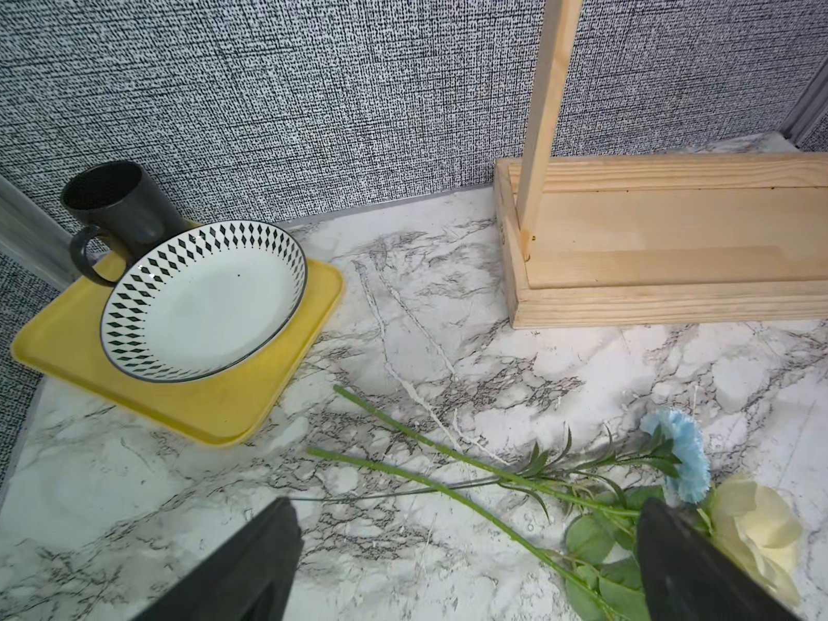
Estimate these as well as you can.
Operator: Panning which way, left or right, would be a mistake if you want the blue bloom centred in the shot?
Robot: left
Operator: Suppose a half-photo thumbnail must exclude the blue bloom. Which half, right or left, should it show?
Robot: left
